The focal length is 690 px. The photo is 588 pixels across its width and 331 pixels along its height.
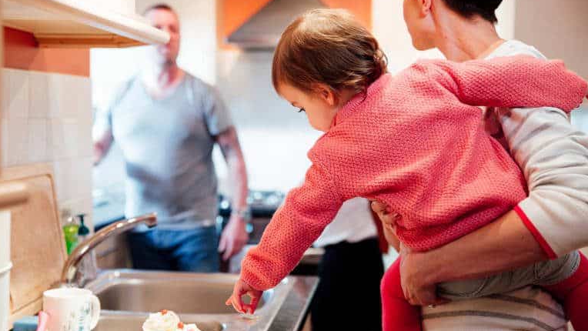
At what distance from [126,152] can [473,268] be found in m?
1.97

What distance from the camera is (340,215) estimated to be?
9.44 feet

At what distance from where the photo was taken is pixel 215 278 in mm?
2029

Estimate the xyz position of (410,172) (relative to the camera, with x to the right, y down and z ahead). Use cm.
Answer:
(17, 1, 102)

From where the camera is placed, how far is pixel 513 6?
6.51 ft

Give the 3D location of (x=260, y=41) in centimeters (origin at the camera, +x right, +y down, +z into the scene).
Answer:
(-19, -71, 393)

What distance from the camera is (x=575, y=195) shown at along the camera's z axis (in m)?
0.97

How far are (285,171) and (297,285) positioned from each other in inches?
97.4

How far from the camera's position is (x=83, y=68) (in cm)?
200

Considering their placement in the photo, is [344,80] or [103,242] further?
[103,242]

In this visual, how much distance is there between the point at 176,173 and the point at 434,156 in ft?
6.07

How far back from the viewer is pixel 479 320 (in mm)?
1116

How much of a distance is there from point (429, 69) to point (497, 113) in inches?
6.0

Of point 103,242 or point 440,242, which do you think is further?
point 103,242

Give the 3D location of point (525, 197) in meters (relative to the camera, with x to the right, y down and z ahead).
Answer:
(0.35, 0.05, 1.05)

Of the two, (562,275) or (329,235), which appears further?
(329,235)

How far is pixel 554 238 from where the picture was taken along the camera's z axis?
3.23 ft

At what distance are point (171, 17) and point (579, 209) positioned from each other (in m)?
2.23

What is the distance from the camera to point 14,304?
5.04ft

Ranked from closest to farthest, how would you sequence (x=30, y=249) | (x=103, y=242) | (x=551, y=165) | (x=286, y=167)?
(x=551, y=165) → (x=30, y=249) → (x=103, y=242) → (x=286, y=167)

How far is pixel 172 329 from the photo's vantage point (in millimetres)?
1332

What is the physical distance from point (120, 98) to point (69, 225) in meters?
1.08

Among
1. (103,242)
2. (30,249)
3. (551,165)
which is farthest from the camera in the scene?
(103,242)
